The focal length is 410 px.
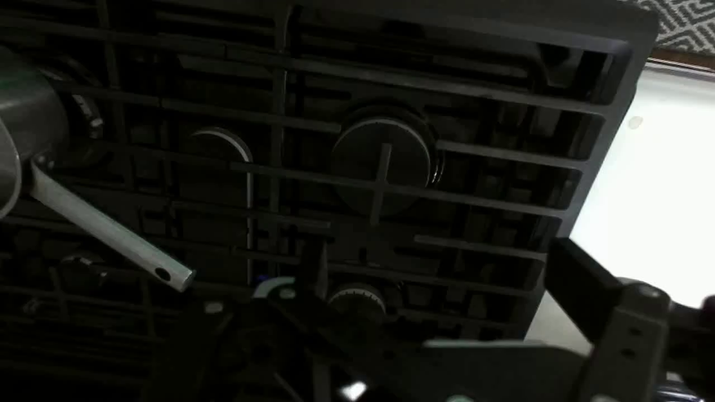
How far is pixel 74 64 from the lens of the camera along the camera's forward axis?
1.377ft

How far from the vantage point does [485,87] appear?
353 mm

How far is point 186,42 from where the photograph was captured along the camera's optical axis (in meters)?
0.34

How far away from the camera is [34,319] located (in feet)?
1.84

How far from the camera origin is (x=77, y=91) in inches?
14.60

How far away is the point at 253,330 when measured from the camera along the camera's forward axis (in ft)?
0.36

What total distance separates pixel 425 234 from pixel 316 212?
12.6cm

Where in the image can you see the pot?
(36, 112)

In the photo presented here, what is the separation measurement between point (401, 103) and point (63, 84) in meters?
0.31

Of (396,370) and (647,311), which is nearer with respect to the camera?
(396,370)

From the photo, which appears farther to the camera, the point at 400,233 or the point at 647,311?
the point at 400,233

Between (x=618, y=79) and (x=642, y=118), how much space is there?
0.437 ft

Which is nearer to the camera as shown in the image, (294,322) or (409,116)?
(294,322)

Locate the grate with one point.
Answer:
(592, 171)

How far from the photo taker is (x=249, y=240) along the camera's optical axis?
456 mm

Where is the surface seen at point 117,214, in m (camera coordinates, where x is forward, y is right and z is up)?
(0.453, -0.269, -0.013)

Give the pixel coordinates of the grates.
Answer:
(447, 85)

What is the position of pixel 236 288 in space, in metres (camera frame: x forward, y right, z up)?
(0.490, -0.149, -0.102)

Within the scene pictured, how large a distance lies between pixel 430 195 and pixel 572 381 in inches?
13.11

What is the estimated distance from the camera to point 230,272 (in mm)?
496
